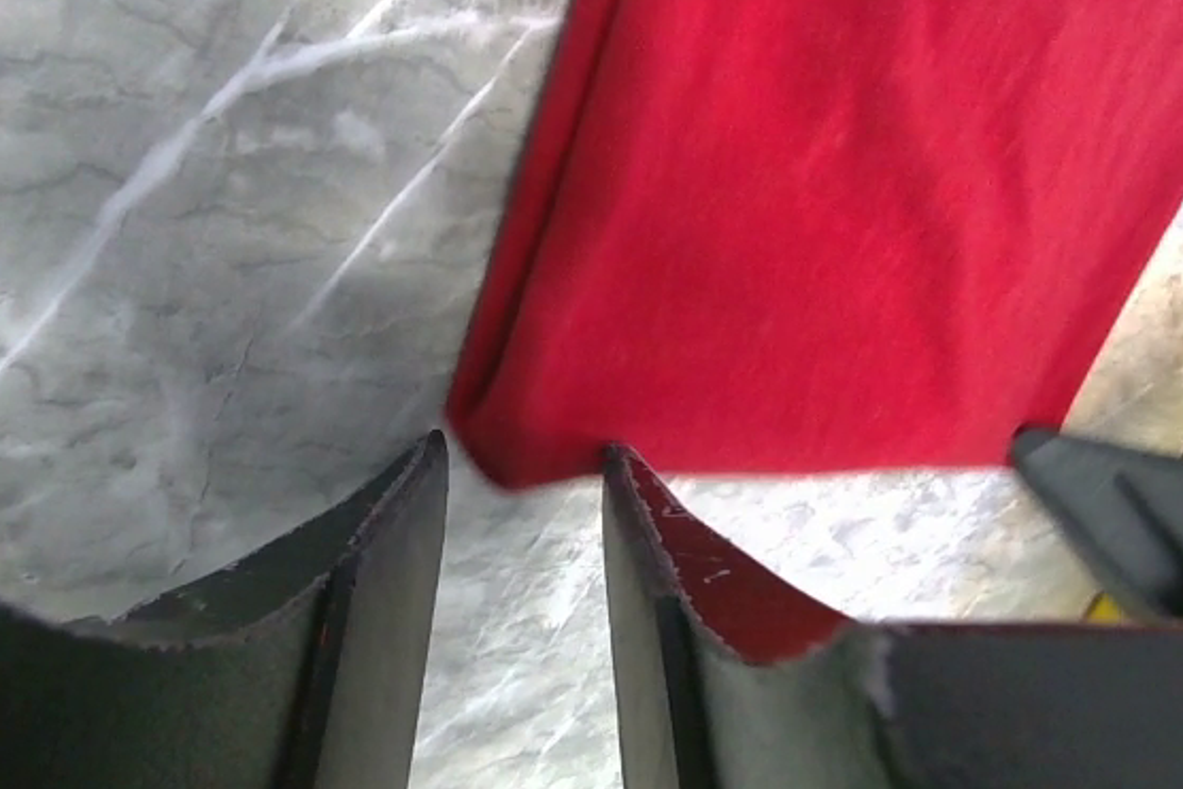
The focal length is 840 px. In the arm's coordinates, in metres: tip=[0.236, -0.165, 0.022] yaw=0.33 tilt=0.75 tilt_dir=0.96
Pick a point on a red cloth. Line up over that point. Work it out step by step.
Red cloth: pixel (884, 111)
Where the gripper would land: (496, 438)
Error right in the picture ≈ 0.096 m
Error up in the picture ≈ 0.051 m
Picture right, in the arm's axes = (cos(yaw), sin(yaw)) = (cos(0.33), sin(0.33)) = (0.946, 0.324)
Picture up, in the arm's axes = (-sin(yaw), cos(yaw)) = (-0.324, 0.946)
Move = error right * picture right + error up * picture up = 0.096 * (0.946, 0.324) + 0.051 * (-0.324, 0.946) = (0.074, 0.079) m
Goal = tip + move = (0.236, -0.165) + (0.074, 0.079) = (0.310, -0.086) m
Distance to move = sqrt(0.074^2 + 0.079^2) = 0.108 m
Lined up before the move (within 0.02 m)? 0.108 >= 0.02, so no
